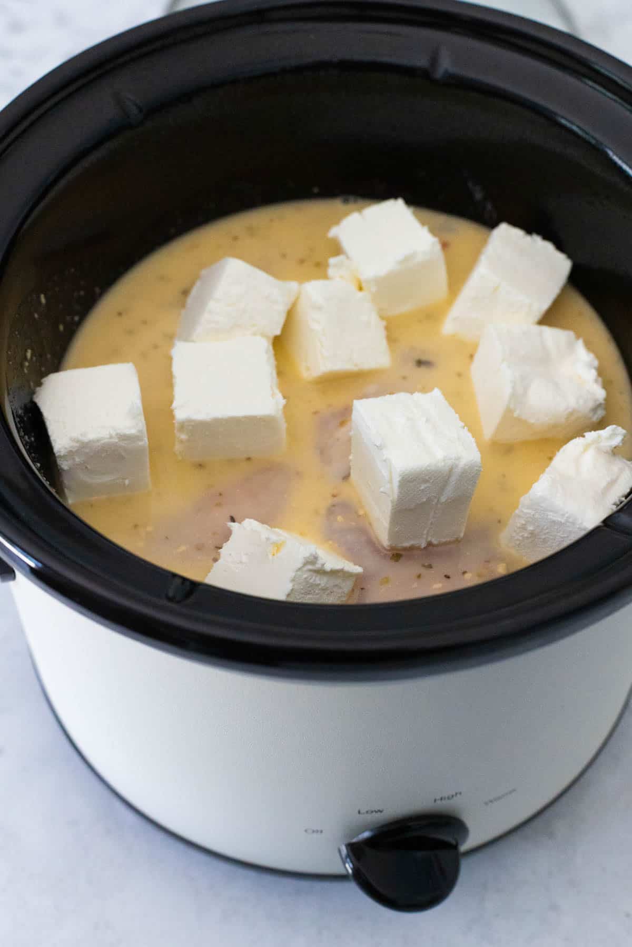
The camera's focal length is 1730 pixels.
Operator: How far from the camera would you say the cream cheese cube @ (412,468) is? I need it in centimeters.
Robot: 56.3
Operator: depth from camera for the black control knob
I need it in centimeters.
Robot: 56.9
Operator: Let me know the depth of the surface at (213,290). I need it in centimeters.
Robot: 66.3
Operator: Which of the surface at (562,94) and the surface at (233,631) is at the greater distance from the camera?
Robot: surface at (562,94)
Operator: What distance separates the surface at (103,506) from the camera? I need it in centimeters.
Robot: 62.7
